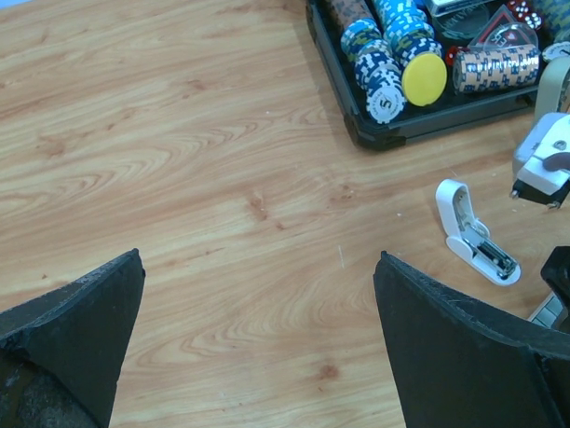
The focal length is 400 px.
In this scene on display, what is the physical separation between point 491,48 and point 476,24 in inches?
2.12

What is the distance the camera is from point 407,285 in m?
0.118

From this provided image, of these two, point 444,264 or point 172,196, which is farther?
point 172,196

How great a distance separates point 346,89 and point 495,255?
0.205m

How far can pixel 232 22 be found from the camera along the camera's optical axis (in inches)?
20.24

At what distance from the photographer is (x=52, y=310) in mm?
86

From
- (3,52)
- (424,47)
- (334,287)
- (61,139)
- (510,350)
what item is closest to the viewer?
(510,350)

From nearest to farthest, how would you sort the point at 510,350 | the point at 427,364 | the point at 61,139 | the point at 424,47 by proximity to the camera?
the point at 510,350 → the point at 427,364 → the point at 424,47 → the point at 61,139

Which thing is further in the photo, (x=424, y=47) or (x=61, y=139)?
(x=61, y=139)

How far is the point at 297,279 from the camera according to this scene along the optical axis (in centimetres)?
38.0

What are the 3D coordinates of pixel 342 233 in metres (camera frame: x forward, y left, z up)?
(0.395, -0.055, -0.019)

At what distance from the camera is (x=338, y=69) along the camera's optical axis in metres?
0.411

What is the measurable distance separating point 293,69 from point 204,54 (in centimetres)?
11.6

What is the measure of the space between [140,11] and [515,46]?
45.8 centimetres

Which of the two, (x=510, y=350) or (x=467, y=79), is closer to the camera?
(x=510, y=350)

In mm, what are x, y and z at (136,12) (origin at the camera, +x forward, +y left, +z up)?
(537, 203, 275)

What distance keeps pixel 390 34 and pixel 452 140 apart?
128 millimetres

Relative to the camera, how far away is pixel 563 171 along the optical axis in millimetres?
203

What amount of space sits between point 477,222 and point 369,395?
17.7 centimetres

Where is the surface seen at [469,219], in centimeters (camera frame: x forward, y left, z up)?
(36.2, -16.2, -0.5)

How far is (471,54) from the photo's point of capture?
39.5 cm

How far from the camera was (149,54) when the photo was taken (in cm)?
50.4

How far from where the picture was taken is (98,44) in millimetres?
520
